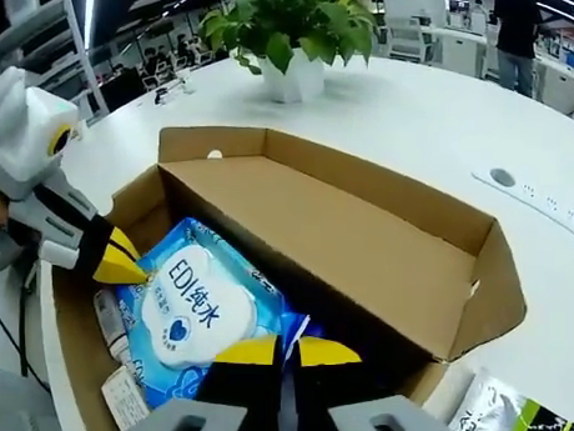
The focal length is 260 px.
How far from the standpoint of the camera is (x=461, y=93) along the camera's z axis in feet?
1.663

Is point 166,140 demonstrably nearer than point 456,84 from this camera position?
Yes

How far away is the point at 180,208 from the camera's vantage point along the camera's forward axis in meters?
0.263

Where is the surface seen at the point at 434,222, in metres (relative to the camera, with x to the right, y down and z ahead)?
(0.135, 0.006, 0.214)

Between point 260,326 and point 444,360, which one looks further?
point 260,326

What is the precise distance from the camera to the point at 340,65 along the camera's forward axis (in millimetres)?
793

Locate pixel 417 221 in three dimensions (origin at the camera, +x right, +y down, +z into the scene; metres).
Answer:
(0.122, 0.005, 0.226)

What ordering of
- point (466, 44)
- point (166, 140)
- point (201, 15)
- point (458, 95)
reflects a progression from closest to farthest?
point (166, 140)
point (458, 95)
point (466, 44)
point (201, 15)

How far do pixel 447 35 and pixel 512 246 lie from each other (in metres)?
2.916

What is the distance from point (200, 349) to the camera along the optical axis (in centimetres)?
13.0

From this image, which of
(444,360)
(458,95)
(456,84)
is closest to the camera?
(444,360)

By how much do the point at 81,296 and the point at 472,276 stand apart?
0.340 metres

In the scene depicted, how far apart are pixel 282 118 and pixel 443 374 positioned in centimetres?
49.9

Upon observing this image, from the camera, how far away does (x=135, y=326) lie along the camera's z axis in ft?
0.537

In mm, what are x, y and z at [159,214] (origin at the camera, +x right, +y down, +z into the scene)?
(-144, -2, 273)

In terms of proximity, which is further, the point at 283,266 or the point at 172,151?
the point at 172,151

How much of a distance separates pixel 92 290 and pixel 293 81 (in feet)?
1.713

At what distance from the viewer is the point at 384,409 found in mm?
51

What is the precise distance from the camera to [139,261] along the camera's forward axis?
0.204 metres

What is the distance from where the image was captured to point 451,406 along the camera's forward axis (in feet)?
0.392

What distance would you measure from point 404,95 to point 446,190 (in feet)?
1.137

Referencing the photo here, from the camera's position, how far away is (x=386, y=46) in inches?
101.88

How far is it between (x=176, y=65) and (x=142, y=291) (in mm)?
6304
